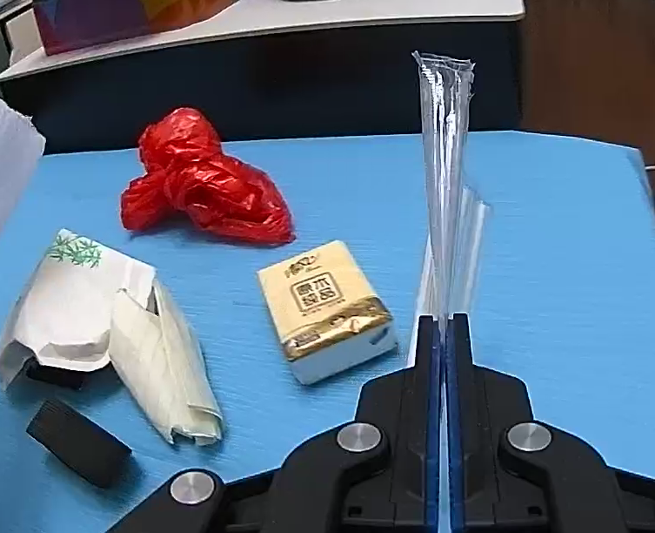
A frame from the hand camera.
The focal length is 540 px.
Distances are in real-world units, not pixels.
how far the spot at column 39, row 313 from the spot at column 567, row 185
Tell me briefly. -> About 34.6 centimeters, straight-line.
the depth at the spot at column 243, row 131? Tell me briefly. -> Around 48.0 centimeters.
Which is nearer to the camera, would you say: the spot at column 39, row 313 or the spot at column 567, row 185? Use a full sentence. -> It looks like the spot at column 39, row 313 is nearer.
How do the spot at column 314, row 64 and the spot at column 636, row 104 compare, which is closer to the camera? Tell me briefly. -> The spot at column 314, row 64, it seems.
